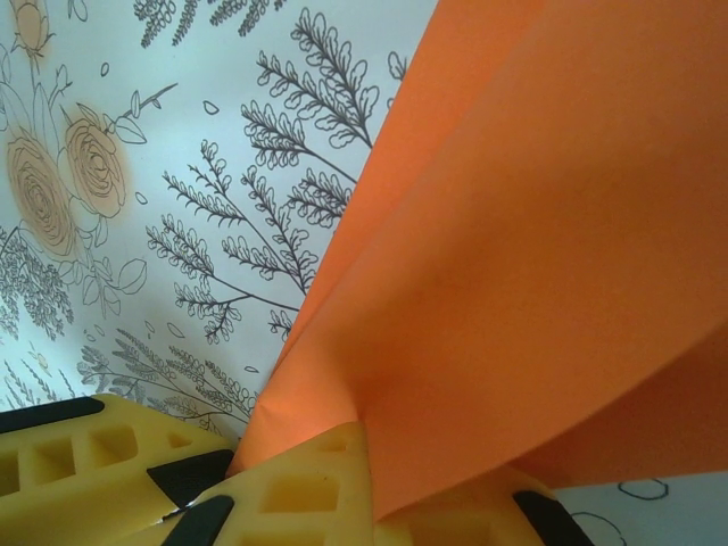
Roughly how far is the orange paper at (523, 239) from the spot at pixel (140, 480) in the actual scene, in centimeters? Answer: I'd say 10.7 centimeters.
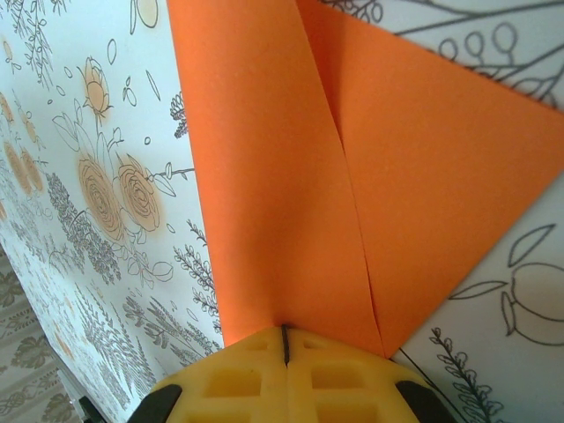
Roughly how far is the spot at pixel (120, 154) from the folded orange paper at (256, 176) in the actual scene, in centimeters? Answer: I'd say 7.2 centimeters.
